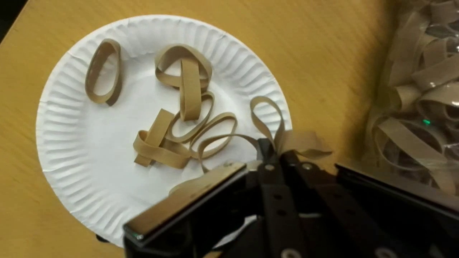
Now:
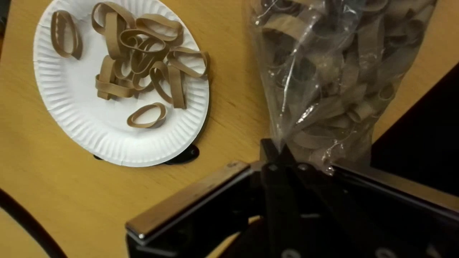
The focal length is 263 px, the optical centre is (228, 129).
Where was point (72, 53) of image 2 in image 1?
[108, 98]
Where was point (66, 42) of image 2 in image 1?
[100, 81]
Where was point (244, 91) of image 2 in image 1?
hidden
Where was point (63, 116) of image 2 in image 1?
[67, 182]
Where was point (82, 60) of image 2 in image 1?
[116, 107]
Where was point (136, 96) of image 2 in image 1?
[185, 164]
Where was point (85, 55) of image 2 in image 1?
[123, 102]
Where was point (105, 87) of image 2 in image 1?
[151, 152]
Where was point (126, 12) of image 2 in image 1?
[206, 61]
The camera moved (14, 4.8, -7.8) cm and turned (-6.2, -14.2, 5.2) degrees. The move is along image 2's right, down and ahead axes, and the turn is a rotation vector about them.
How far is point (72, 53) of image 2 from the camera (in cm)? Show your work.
Match in image 1: (108, 98)
Lens distortion: small
Without the rotation = (108, 98) rotated by (6.2, 14.2, -5.2) degrees = (175, 80)
Shift in x = 175 − 72 = 103 px
Pixels from centre = 175 − 228 = -53 px
Depth = (focal length × move right − pixels from centre × move ahead) ÷ shift = (263 × 14 − (-53) × (-7.8)) ÷ 103 = (3682 − 413.4) ÷ 103 = 3268.6 ÷ 103 = 31.7 cm
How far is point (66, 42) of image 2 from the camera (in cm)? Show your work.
Match in image 1: (100, 81)
Lens distortion: small
Without the rotation = (100, 81) rotated by (6.2, 14.2, -5.2) degrees = (167, 65)
Shift in x = 167 − 66 = 101 px
Pixels from centre = 167 − 228 = -61 px
Depth = (focal length × move right − pixels from centre × move ahead) ÷ shift = (263 × 14 − (-61) × (-7.8)) ÷ 101 = (3682 − 475.8) ÷ 101 = 3206.2 ÷ 101 = 31.7 cm
